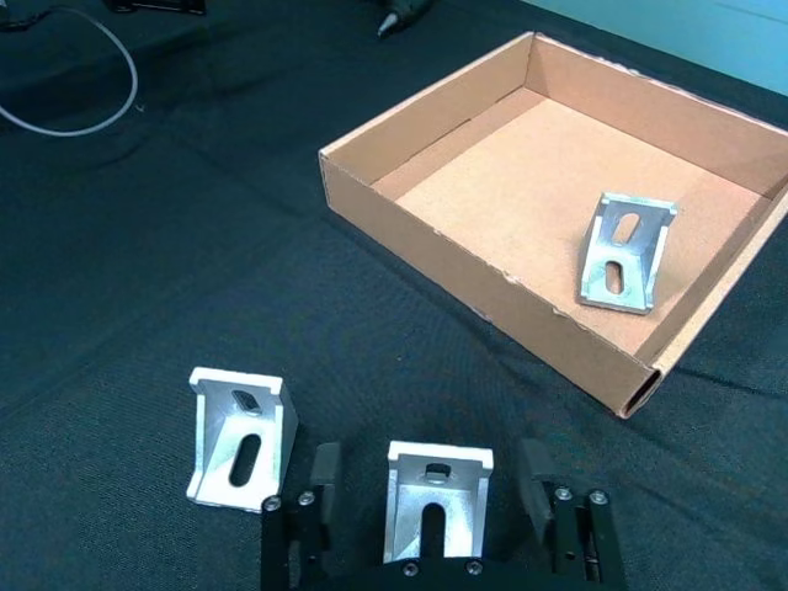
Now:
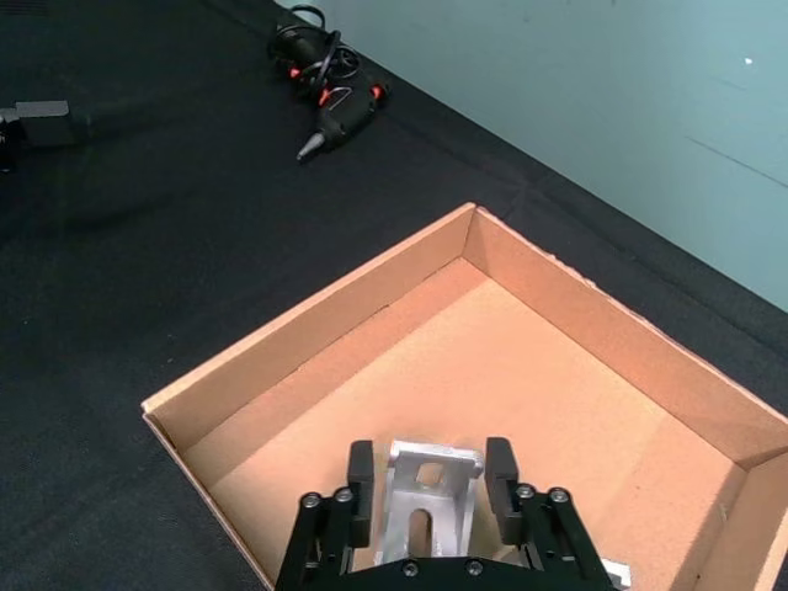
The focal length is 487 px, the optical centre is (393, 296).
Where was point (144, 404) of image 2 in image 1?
[322, 151]
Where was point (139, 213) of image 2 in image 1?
[265, 81]
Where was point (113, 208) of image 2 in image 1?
[245, 80]
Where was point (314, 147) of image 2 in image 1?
[391, 24]
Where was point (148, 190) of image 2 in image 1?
[266, 67]
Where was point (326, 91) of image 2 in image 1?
out of view
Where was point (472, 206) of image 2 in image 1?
[530, 33]
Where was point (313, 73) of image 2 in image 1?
out of view
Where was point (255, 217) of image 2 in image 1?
[354, 76]
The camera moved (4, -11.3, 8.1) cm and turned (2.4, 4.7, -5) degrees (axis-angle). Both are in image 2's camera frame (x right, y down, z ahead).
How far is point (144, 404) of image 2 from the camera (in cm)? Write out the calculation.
Same point in image 1: (322, 151)
Lens distortion: small
With the camera's turn undone = (322, 151) rotated by (-2.4, -4.7, 5) degrees = (294, 164)
Shift in y = 164 - 404 = -240 px
Pixels from centre = 164 - 296 = -132 px
Depth = (focal length · move down - pixels from centre · move ahead) / shift = (487 · (-11.3) - (-132) · 8.1) / (-240) = (-5503.1 - (-1069.2)) / (-240) = -4433.9 / (-240) = 18.5 cm
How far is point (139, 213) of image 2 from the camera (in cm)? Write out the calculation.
Same point in image 1: (265, 81)
Lens distortion: small
With the camera's turn undone = (265, 81) rotated by (-2.4, -4.7, 5) degrees = (243, 88)
Shift in y = 88 - 213 = -125 px
Pixels from centre = 88 - 296 = -208 px
Depth = (focal length · move down - pixels from centre · move ahead) / shift = (487 · (-11.3) - (-208) · 8.1) / (-125) = (-5503.1 - (-1684.8)) / (-125) = -3818.3 / (-125) = 30.5 cm
